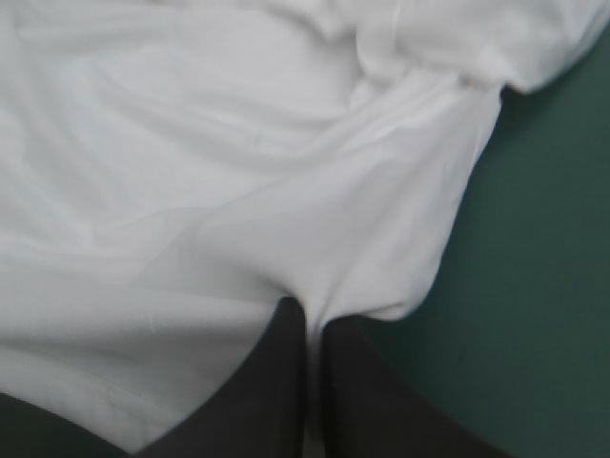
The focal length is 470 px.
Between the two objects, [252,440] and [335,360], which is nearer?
[252,440]

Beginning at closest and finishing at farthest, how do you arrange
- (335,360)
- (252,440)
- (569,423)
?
1. (252,440)
2. (335,360)
3. (569,423)

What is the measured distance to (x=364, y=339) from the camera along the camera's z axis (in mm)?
96

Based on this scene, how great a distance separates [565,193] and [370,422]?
312mm

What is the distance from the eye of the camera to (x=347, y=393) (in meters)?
0.077

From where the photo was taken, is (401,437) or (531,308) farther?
(531,308)

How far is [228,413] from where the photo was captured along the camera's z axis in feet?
0.231

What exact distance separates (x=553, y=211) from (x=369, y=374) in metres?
0.290

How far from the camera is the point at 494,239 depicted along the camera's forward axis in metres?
0.327

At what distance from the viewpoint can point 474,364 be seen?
30.5 cm

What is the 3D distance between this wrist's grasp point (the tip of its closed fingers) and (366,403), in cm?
5.0

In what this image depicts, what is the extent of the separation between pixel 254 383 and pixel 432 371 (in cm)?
25.8

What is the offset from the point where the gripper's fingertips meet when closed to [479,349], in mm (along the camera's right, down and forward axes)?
(112, 60, 185)

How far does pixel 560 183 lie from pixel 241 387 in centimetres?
31.7

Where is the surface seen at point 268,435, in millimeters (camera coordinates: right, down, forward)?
(-5, 31, 64)

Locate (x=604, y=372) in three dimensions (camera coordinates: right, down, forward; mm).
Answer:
(182, 100, 287)

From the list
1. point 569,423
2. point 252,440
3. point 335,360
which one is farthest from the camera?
point 569,423

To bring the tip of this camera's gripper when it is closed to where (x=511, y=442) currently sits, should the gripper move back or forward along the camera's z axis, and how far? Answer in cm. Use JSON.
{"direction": "forward", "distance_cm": 16.4}

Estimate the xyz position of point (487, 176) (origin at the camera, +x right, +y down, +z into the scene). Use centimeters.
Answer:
(13.3, -2.2, 34.2)

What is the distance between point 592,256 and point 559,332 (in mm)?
55

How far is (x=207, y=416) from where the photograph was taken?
0.070m

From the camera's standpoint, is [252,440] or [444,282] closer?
[252,440]

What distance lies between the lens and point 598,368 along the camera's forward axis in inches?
11.36

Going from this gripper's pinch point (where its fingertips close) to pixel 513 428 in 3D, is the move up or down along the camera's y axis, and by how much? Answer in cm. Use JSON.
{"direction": "down", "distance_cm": 10.3}

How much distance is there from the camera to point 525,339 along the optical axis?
0.303 m

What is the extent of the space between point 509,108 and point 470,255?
11.6cm

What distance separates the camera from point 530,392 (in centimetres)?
29.3
